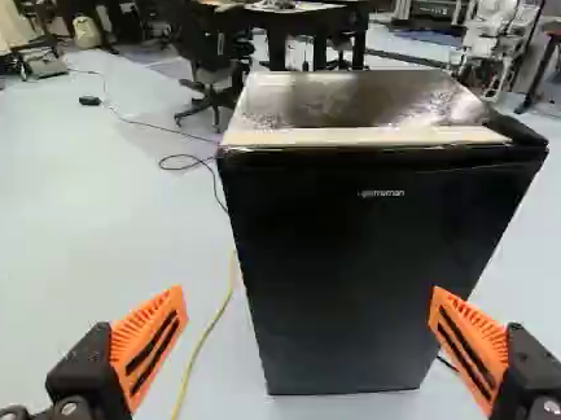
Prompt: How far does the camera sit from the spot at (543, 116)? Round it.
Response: 2.6 m

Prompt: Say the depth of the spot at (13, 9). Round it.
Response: 5.0 m

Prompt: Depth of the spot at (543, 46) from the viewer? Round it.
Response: 2.5 m

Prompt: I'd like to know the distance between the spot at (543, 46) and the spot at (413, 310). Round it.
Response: 3.2 m

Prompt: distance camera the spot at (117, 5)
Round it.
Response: 4.9 m

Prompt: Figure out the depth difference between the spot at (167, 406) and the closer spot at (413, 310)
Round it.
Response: 0.3 m

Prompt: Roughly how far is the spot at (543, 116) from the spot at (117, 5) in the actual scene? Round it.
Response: 5.7 m

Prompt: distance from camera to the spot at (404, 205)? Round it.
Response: 0.5 m

